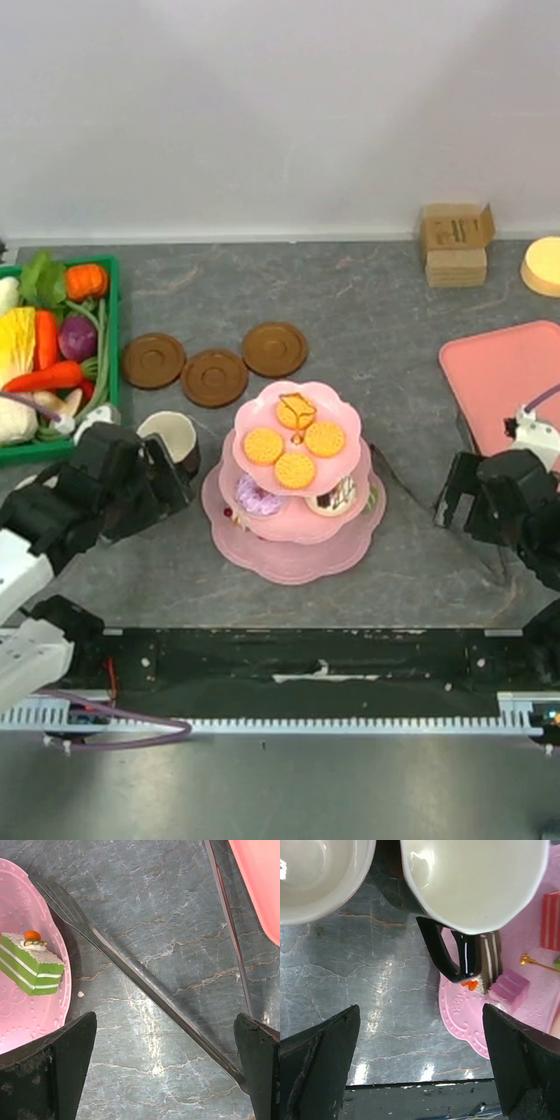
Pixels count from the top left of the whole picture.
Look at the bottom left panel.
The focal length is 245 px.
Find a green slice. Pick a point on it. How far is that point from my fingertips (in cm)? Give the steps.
Where the fingertips would meet: at (164, 1018), depth ≈ 14.9 cm
Green slice: at (28, 961), depth ≈ 21.3 cm
Ahead = object depth - fingertip depth = 21.3 - 14.9 = 6.4 cm
Right of the fingertips ≈ -12.0 cm
Down from the fingertips ≈ -4.3 cm
Straight-line distance = √(ahead² + right² + down²) = √(6.4² + (-12.0)² + (-4.3)²) = 14.3 cm
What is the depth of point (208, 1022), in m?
0.224
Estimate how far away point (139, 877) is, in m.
0.221
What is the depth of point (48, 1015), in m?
0.260
